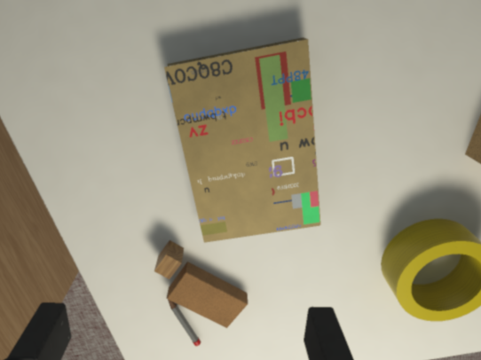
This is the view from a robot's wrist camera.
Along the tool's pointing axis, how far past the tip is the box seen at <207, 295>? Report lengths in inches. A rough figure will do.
roughly 10 inches
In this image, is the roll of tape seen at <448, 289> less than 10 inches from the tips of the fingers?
no
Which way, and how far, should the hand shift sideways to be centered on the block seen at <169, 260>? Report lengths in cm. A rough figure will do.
4 centimetres to the left
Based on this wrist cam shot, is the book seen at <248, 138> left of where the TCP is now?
no
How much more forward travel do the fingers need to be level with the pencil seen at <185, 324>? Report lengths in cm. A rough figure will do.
roughly 27 centimetres
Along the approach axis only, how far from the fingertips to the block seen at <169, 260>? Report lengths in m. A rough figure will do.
roughly 0.25 metres
